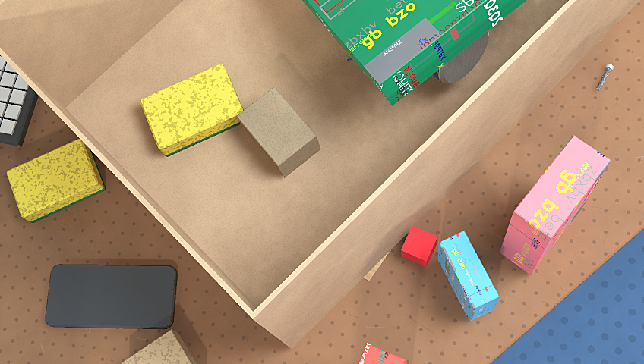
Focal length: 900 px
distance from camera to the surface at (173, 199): 1014 millimetres
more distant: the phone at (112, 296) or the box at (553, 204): the phone
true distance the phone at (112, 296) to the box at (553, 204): 486 millimetres
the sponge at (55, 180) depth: 1010 millimetres
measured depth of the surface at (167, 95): 1020 millimetres
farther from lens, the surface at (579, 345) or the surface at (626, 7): the surface at (579, 345)
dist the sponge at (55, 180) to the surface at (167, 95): 158 millimetres
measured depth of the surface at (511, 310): 938 millimetres
